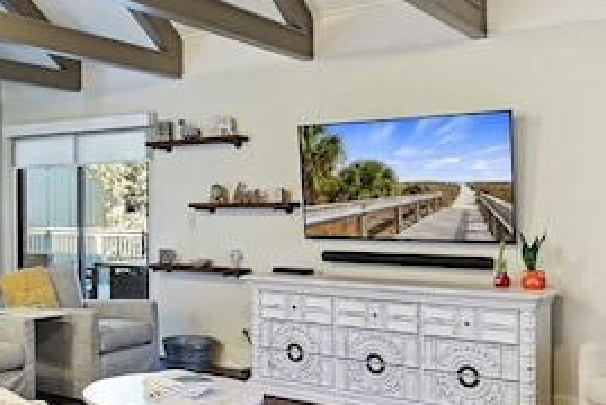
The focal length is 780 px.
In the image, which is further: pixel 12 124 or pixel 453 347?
pixel 12 124

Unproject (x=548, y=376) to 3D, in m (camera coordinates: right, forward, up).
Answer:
(1.43, 5.09, -1.05)

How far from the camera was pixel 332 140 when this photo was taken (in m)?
5.78

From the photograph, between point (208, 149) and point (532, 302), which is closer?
point (532, 302)

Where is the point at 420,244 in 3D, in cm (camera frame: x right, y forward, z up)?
(76, 558, -28)

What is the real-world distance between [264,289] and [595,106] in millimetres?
2365

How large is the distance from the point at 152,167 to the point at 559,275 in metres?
3.36

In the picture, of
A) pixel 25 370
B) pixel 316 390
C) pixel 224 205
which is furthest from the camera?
pixel 224 205

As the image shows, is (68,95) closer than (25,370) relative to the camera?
No

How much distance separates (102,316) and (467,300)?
8.12 feet

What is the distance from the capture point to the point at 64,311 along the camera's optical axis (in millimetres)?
4926

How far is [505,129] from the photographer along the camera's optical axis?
514 cm

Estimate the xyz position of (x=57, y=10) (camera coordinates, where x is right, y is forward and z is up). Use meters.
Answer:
(-2.17, 6.58, 1.71)

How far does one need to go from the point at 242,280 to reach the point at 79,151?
87.8 inches

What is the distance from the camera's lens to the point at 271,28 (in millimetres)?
5425

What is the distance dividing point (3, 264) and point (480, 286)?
485cm

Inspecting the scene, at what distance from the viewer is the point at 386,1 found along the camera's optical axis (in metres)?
5.63

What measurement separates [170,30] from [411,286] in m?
2.94

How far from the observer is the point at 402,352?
508 centimetres

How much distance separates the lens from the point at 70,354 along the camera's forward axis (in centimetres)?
492

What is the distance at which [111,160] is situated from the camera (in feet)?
22.9

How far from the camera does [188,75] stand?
6526 millimetres

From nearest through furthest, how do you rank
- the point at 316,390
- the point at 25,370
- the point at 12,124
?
the point at 25,370, the point at 316,390, the point at 12,124
